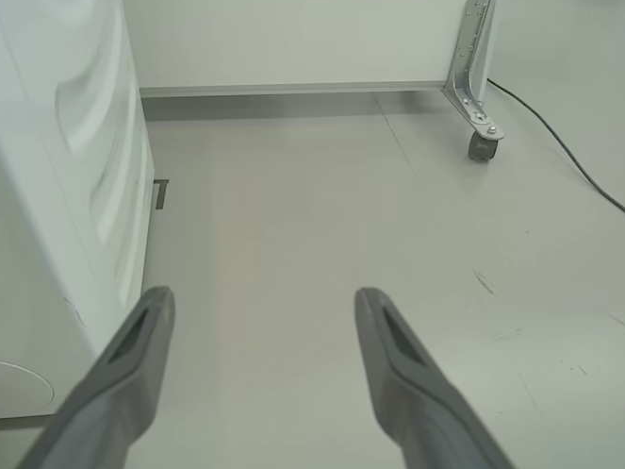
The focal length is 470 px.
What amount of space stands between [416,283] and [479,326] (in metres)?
0.096

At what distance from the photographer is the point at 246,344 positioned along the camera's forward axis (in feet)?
1.758

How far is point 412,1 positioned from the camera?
0.825 meters

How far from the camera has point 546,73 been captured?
1218mm

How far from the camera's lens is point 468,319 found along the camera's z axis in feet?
1.944

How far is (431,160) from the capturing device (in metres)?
0.876

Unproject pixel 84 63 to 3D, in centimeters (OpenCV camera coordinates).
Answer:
(-21.2, -15.9, 42.2)

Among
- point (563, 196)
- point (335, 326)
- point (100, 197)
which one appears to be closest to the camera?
point (100, 197)

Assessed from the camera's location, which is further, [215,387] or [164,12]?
[164,12]

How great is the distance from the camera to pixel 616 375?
1.783ft

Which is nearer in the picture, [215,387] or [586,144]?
[215,387]

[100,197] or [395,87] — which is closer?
[100,197]

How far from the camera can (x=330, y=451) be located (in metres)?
0.442

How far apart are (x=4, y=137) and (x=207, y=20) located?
2.033ft

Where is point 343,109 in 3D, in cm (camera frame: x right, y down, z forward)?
(5.9, -25.7, 102.0)

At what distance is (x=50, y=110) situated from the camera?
320mm

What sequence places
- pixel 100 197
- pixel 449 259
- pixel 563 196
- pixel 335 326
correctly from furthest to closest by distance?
pixel 563 196
pixel 449 259
pixel 335 326
pixel 100 197

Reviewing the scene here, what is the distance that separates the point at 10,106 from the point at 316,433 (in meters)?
0.387

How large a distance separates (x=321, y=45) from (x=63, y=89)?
0.568 m

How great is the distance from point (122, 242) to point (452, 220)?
490mm

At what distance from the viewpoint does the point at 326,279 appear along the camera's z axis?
63.0 cm

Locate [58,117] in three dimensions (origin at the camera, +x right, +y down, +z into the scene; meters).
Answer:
(-0.192, -0.090, 0.337)

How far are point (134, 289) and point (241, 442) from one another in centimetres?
22.6
